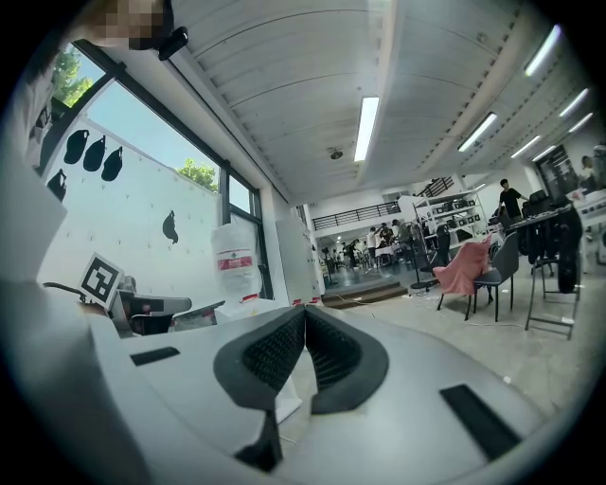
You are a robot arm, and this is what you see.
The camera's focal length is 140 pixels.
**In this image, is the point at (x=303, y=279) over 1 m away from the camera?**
Yes.

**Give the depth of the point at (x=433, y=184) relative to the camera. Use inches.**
137.4 in.

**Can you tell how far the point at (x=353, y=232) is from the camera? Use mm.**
4462 mm.

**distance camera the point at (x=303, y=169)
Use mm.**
2811 mm.

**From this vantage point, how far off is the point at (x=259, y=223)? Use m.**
2.504 m.

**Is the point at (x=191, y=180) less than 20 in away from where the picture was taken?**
No.

